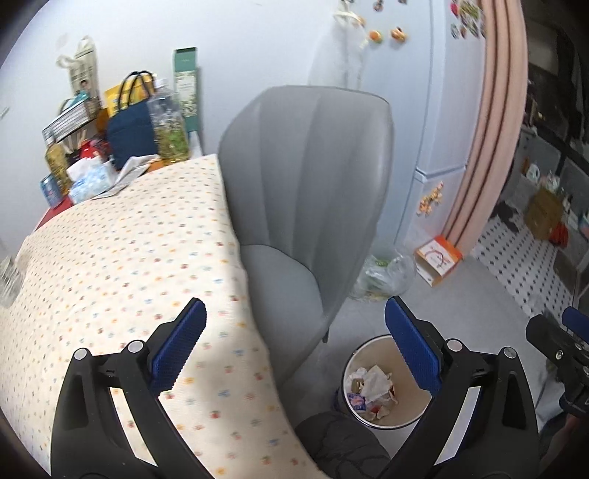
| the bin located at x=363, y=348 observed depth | 474 mm |
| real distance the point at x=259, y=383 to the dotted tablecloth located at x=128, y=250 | 269 mm |
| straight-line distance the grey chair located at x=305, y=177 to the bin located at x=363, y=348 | 436 mm |
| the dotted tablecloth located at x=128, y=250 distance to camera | 276 mm |
